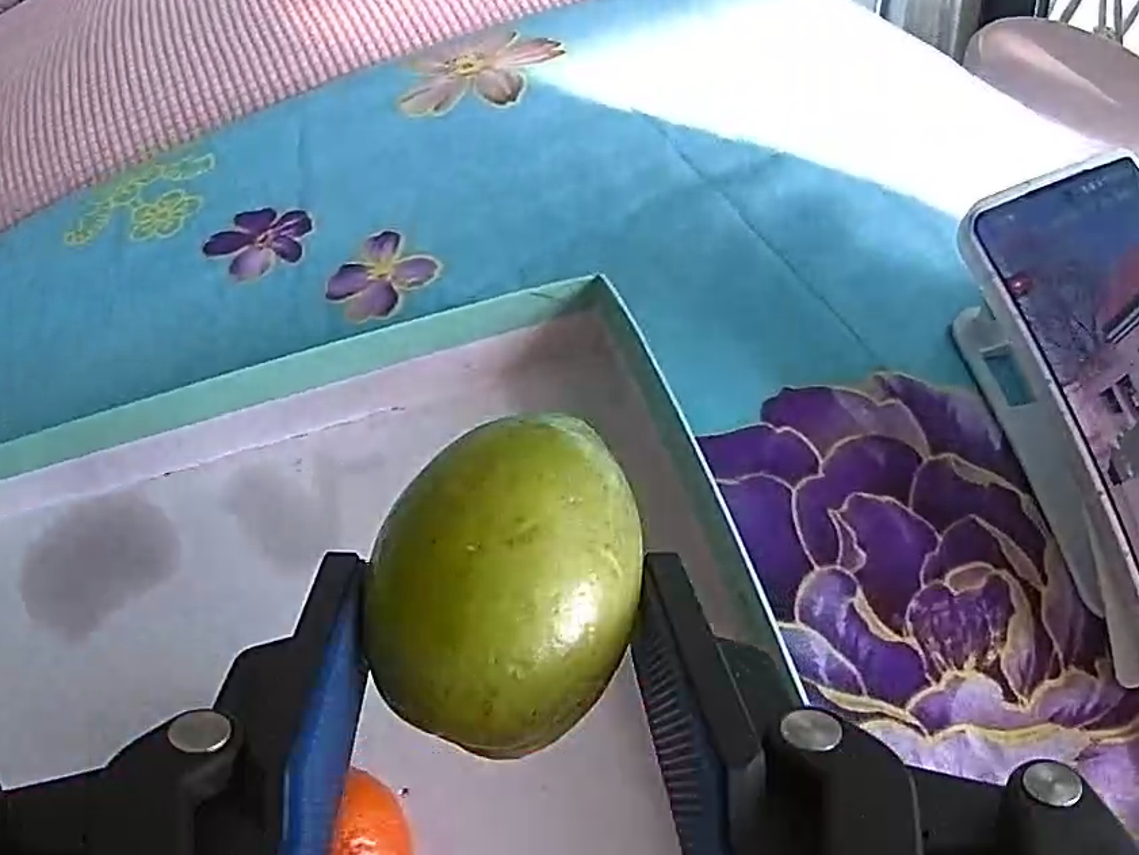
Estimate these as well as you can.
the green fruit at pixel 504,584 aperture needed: 1.5 inches
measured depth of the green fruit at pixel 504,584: 4.0 inches
